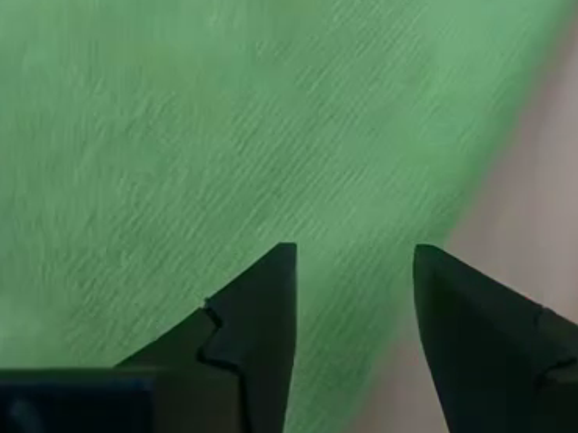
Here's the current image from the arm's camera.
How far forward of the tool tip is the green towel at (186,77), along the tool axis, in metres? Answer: 0.042
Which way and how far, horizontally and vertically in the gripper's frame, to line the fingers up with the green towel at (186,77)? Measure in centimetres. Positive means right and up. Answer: [-4.4, 3.4]
